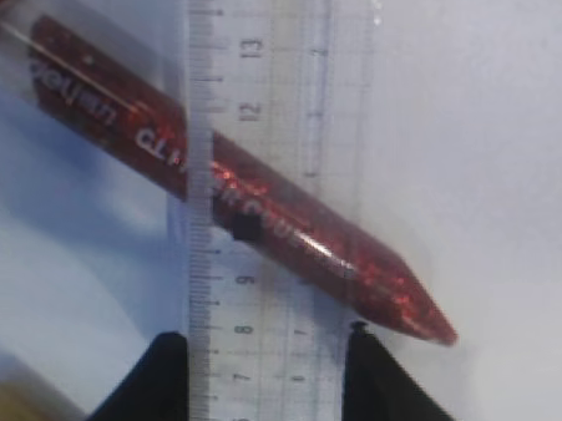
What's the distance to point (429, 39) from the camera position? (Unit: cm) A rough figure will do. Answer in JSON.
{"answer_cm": 11}
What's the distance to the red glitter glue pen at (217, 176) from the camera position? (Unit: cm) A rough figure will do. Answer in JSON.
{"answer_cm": 11}
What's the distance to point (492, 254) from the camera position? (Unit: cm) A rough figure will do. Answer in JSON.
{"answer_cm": 12}
